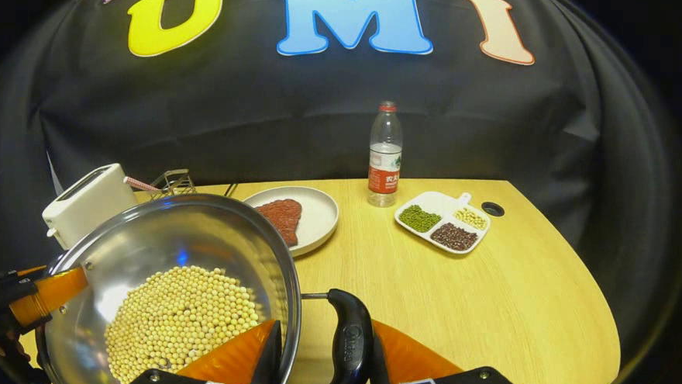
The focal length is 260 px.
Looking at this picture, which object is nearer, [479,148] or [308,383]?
[308,383]

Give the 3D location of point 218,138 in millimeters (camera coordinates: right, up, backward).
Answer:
(-300, 160, -556)

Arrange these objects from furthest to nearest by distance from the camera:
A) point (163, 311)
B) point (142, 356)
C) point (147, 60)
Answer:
point (147, 60), point (163, 311), point (142, 356)

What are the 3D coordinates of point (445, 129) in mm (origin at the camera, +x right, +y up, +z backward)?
(258, 178, -561)

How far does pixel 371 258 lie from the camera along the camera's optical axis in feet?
1.236

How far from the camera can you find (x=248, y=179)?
2.042 ft

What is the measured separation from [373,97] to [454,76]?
213 mm

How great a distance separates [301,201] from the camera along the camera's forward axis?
520 mm

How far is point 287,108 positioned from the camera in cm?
53.8

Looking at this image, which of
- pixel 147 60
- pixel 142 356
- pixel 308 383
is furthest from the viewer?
pixel 147 60

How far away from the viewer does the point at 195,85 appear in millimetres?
477

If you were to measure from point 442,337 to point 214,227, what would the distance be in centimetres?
29.5

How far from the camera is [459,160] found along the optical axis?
599 millimetres

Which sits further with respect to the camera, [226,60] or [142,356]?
[226,60]

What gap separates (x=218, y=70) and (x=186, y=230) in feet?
1.550

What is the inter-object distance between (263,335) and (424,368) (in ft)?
0.272

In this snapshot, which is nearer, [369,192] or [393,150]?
[393,150]

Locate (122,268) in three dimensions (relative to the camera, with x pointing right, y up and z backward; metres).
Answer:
(-0.232, -0.084, -0.177)

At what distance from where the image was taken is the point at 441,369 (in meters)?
0.071

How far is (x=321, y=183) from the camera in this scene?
608 mm

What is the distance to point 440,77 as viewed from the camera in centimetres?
49.8

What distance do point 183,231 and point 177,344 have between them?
126 millimetres

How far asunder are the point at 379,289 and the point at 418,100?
46.9 centimetres
